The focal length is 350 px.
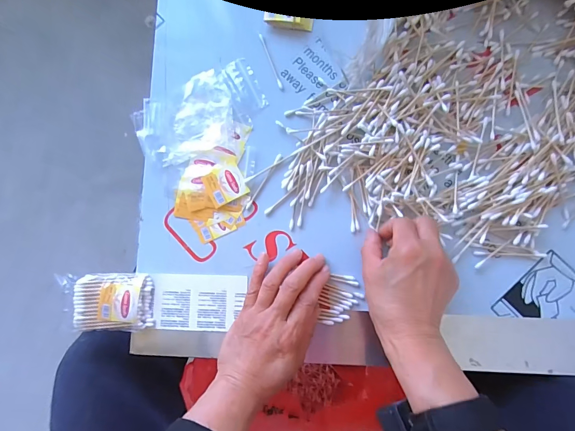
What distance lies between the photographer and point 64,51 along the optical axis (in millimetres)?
890

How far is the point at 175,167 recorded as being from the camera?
15.59 inches

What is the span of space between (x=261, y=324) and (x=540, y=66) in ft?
1.334

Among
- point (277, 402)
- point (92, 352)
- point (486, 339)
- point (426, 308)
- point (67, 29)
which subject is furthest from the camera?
point (67, 29)

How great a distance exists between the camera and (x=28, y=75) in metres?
0.869

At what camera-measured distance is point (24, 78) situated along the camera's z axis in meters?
0.864

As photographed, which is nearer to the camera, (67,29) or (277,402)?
(277,402)

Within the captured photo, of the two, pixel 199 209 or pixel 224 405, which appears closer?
pixel 224 405

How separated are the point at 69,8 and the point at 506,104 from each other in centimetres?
104.5

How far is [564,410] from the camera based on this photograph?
1.145 ft

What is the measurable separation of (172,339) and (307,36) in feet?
1.226

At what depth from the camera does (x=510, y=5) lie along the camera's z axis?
384mm

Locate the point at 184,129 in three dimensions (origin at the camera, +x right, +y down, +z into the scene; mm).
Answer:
(-119, -100, 403)

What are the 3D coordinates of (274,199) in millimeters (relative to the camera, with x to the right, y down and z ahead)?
(-15, -18, 388)

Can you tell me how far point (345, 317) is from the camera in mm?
367

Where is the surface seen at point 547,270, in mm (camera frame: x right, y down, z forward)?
(271, 57, 364)

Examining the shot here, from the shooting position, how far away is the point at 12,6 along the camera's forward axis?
2.975 feet

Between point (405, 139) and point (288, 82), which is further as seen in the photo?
point (288, 82)

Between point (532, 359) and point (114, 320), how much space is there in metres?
0.436

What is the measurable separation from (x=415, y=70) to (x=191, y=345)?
1.284 ft

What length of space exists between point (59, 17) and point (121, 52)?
16.6cm

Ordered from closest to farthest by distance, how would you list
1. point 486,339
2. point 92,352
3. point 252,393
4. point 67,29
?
point 252,393 → point 486,339 → point 92,352 → point 67,29

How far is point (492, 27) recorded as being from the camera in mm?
385
